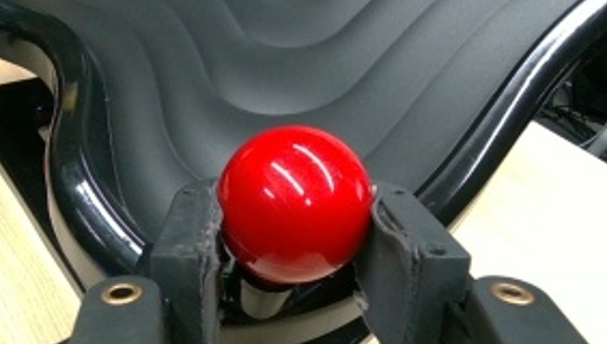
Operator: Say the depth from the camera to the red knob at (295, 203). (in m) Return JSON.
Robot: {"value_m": 0.084}
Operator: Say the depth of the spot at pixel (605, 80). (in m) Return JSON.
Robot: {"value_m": 1.833}
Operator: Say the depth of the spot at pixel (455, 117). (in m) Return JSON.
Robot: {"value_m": 0.145}
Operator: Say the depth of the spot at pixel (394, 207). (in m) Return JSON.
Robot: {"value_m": 0.090}
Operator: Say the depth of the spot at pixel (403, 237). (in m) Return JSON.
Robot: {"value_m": 0.081}
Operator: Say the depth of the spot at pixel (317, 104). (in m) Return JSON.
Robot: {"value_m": 0.160}
